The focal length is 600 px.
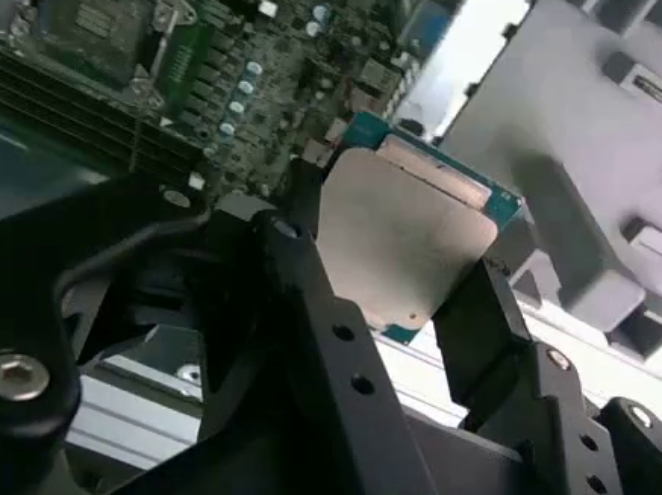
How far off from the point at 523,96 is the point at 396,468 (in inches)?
13.24

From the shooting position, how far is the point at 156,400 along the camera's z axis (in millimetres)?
287

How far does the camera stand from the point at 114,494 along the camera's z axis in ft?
0.206

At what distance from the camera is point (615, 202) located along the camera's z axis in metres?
0.394

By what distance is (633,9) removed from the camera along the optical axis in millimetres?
303

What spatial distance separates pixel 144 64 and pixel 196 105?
37 millimetres

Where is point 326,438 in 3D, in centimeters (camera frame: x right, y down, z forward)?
(-0.1, 2.3, 7.1)

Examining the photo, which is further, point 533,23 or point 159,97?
point 159,97

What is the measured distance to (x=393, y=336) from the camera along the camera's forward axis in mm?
164

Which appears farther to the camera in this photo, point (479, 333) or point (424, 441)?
point (479, 333)

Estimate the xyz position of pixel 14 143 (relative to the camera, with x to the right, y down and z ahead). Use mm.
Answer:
(-199, -66, 383)

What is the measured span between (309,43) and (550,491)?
1.008ft

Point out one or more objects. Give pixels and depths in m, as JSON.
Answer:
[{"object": "cpu", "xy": [406, 232], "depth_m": 0.147}, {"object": "open socket", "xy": [96, 12], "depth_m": 0.344}]

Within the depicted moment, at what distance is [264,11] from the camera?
32.1cm

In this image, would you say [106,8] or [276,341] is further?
[106,8]

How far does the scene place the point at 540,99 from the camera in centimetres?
36.4

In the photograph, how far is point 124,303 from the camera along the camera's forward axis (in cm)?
10.4

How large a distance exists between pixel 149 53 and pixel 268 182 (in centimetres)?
10.4
